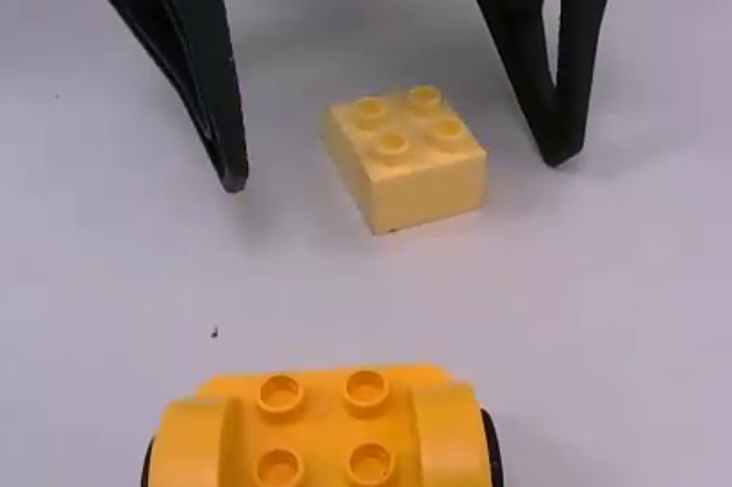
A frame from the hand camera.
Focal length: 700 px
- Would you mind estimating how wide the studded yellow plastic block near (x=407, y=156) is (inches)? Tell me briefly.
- The true width of the studded yellow plastic block near (x=407, y=156) is 1.5 in.
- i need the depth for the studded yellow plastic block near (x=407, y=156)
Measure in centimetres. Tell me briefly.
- The studded yellow plastic block near (x=407, y=156) has a depth from the camera of 18.3 cm.
